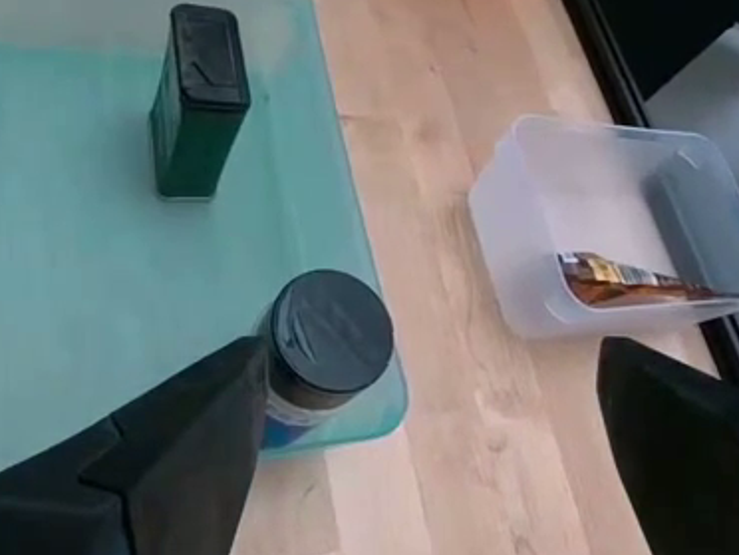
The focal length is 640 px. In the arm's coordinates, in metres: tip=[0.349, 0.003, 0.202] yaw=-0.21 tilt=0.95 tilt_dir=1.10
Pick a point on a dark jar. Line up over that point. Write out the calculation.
Dark jar: at (330, 345)
Where the gripper would land: (230, 523)
Error right in the image ~ 0.010 m
Error up in the image ~ 0.041 m
Image right, in the arm's axes = (cos(yaw), sin(yaw)) = (cos(-0.21), sin(-0.21)) = (0.978, -0.208)
Image up, in the arm's axes = (-sin(yaw), cos(yaw)) = (0.208, 0.978)
Move = error right * image right + error up * image up = 0.010 * (0.978, -0.208) + 0.041 * (0.208, 0.978) = (0.018, 0.038) m
Goal = tip + move = (0.349, 0.003) + (0.018, 0.038) = (0.367, 0.041) m
Distance to move = sqrt(0.018**2 + 0.038**2) = 0.042 m
Already lined up (within 0.02 m)? 0.042 >= 0.02, so no
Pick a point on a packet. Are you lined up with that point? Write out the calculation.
Packet: at (636, 281)
Where the gripper would land: (230, 523)
Error right in the image ~ 0.211 m
Error up in the image ~ 0.135 m
Image right, in the arm's axes = (cos(yaw), sin(yaw)) = (cos(-0.21), sin(-0.21)) = (0.978, -0.208)
Image up, in the arm's axes = (-sin(yaw), cos(yaw)) = (0.208, 0.978)
Move = error right * image right + error up * image up = 0.211 * (0.978, -0.208) + 0.135 * (0.208, 0.978) = (0.234, 0.088) m
Goal = tip + move = (0.349, 0.003) + (0.234, 0.088) = (0.583, 0.091) m
Distance to move = sqrt(0.234**2 + 0.088**2) = 0.250 m
Lined up (within 0.02 m)? 0.250 >= 0.02, so no
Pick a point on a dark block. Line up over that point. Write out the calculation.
Dark block: at (199, 94)
Where the gripper would land: (230, 523)
Error right in the image ~ -0.046 m
Error up in the image ~ 0.157 m
Image right, in the arm's axes = (cos(yaw), sin(yaw)) = (cos(-0.21), sin(-0.21)) = (0.978, -0.208)
Image up, in the arm's axes = (-sin(yaw), cos(yaw)) = (0.208, 0.978)
Move = error right * image right + error up * image up = -0.046 * (0.978, -0.208) + 0.157 * (0.208, 0.978) = (-0.012, 0.163) m
Goal = tip + move = (0.349, 0.003) + (-0.012, 0.163) = (0.337, 0.166) m
Distance to move = sqrt((-0.012)**2 + 0.163**2) = 0.163 m
Already lined up (within 0.02 m)? 0.163 >= 0.02, so no
